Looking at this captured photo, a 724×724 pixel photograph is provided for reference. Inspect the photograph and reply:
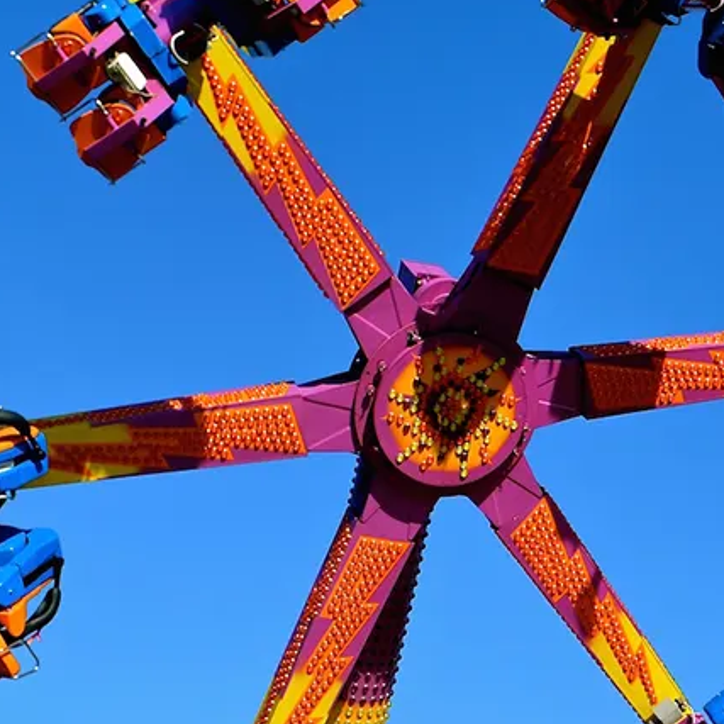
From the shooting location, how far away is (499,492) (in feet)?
47.1

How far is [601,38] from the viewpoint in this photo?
1411 centimetres

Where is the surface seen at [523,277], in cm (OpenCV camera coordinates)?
(130, -69, 1425)

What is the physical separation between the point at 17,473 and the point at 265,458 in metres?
2.17

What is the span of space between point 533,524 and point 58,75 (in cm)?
525

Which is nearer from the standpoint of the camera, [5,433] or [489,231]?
[5,433]

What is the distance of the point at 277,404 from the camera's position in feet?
45.2

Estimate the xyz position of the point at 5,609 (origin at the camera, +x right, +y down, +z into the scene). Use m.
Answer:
(-2.43, 1.69, 12.02)

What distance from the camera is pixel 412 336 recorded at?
46.4 feet

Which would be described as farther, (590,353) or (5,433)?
(590,353)

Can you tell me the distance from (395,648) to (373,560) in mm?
1018

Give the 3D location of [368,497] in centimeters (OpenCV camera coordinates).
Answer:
(5, 109, 1413)

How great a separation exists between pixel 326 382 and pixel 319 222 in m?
1.27

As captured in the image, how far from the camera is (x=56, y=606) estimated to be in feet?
40.8

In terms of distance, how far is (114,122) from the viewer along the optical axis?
1223cm

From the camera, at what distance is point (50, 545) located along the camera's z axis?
40.9 feet

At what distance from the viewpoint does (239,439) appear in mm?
13494

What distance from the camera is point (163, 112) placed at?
1252 cm

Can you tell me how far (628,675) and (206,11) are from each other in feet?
20.0

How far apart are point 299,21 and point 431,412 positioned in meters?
3.24

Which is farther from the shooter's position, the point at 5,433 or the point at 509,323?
the point at 509,323
